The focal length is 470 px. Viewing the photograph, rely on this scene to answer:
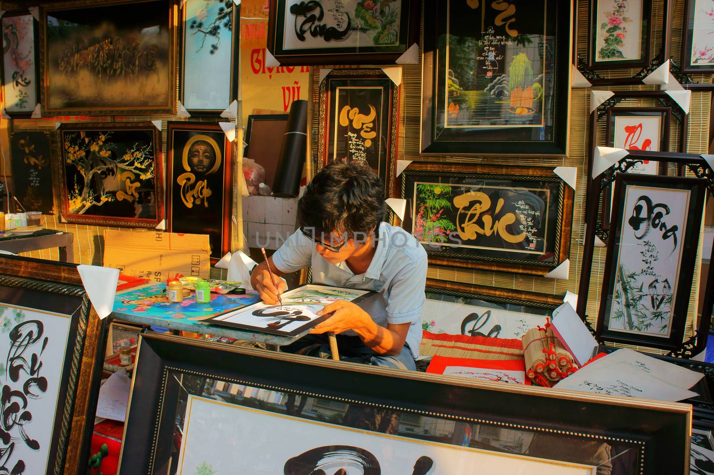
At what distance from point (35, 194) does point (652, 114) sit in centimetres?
530

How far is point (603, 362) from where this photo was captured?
1.26m

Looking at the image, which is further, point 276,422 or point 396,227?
point 396,227

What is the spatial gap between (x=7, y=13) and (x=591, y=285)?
5683 millimetres

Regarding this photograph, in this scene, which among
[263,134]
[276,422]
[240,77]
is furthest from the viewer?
[263,134]

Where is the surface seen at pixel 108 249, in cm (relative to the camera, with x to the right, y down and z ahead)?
(-229, 11, 430)

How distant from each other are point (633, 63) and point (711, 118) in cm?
62

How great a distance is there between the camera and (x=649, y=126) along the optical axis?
2807 millimetres

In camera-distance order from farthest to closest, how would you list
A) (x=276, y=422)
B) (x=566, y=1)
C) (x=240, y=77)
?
(x=240, y=77), (x=566, y=1), (x=276, y=422)

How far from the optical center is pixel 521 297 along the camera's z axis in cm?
313

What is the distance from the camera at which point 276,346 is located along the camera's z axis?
1.84 metres

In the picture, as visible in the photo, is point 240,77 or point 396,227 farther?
point 240,77

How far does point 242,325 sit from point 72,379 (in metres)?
0.48

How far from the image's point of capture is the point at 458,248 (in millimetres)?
3240

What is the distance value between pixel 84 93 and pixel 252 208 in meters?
1.89

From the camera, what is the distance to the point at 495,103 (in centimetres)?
303

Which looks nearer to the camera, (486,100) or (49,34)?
(486,100)

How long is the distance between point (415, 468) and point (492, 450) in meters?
0.14

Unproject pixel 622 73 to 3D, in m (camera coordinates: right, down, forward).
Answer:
(1.61, -0.99, 2.84)

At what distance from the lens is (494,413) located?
0.81m

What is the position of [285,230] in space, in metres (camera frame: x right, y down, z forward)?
(-0.62, -0.06, 4.07)

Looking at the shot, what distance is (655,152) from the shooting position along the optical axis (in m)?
1.86

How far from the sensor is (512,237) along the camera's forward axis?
3.11 m
